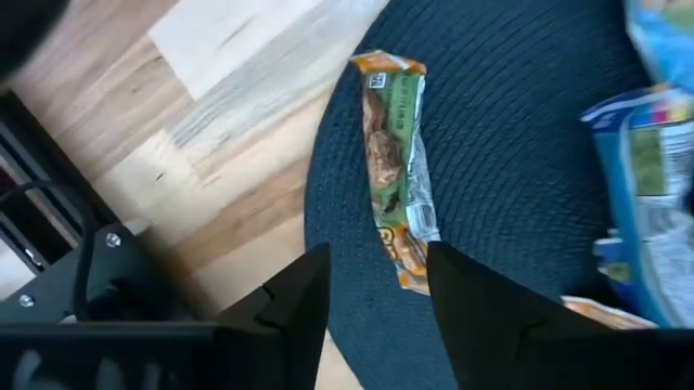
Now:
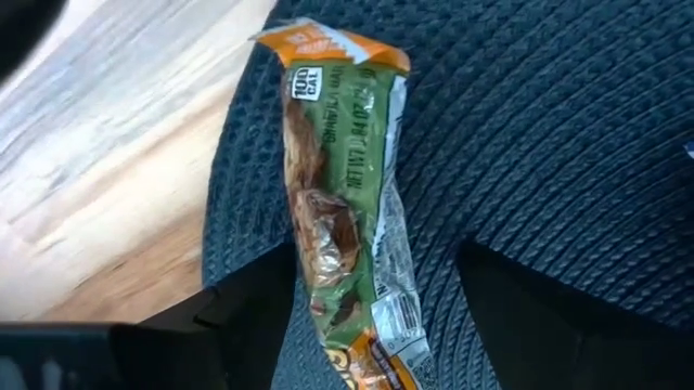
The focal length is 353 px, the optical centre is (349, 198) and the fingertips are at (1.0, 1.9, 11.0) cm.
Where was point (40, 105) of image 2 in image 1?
[224, 96]
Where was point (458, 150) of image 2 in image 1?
[455, 118]
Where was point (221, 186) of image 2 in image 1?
[322, 140]
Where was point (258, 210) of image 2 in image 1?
[341, 155]
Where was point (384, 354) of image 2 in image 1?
[412, 237]
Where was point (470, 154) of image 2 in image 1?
[462, 120]
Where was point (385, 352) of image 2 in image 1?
[413, 236]
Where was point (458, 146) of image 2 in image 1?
[455, 116]
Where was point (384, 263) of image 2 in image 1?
[413, 180]
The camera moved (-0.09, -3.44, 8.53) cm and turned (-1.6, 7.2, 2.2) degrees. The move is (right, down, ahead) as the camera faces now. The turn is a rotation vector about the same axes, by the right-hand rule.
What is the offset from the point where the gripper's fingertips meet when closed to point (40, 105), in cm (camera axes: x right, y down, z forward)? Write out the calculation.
Same point in image 1: (224, 96)
Lens distortion: small
Without the rotation = (224, 96) rotated by (1.6, -7.2, -2.2) degrees = (166, 85)
Disparity in x = 166 - 40 = 126 px
Pixels from centre = 166 - 349 = -183 px
Depth = (focal length * move right - pixels from centre * move ahead) / disparity = (353 * (-0.09) - (-183) * 8.53) / 126 = (-31.77 - (-1560.99)) / 126 = 1529.22 / 126 = 12.1 cm
Right of the camera ≈ -10.8 cm
Down from the camera ≈ -3.2 cm
Offset = (right, down, depth) - fingertips = (-10.8, -3.2, 12.1) - (1.0, 1.9, 11.0) = (-11.8, -5.1, 1.1) cm
Would the fingertips close on that exact spot? no
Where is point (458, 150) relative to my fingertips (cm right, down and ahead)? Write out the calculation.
Same point in image 1: (455, 118)
Lens distortion: small
Without the rotation = (455, 118) rotated by (1.6, -7.2, -2.2) degrees = (405, 107)
Disparity in x = 405 - 458 = -53 px
Pixels from centre = 405 - 349 = 56 px
Depth = (focal length * move right - pixels from centre * move ahead) / disparity = (353 * (-0.09) - 56 * 8.53) / (-53) = (-31.77 - 477.68) / (-53) = -509.45 / (-53) = 9.6 cm
Right of the camera = (x - centre x) * depth / focal length = (458 - 349) * 9.6 / 353 = 3.0 cm
Down from the camera = (y - centre y) * depth / focal length = (150 - 198) * 9.6 / 353 = -1.3 cm
Offset = (right, down, depth) - fingertips = (3.0, -1.3, 9.6) - (1.0, 1.9, 11.0) = (2.0, -3.2, -1.4) cm
Would the fingertips close on that exact spot? no
